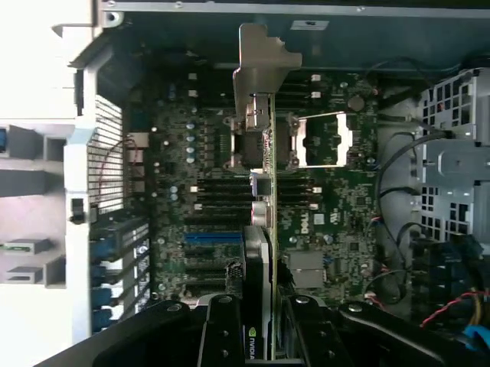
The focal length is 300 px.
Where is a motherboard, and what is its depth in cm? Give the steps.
Pixel: (196, 181)
Edge pixels: (133, 186), (374, 183)
Span in pixels = √((374 − 133)² + (186 − 183)²) = 241 px
Real span ≈ 29.7 cm
Depth = focal length × real span / span in pixels = 300 × 29.7 / 241 = 37.0 cm
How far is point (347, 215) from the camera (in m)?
0.382
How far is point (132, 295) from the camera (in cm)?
31.0
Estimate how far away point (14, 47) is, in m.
0.382
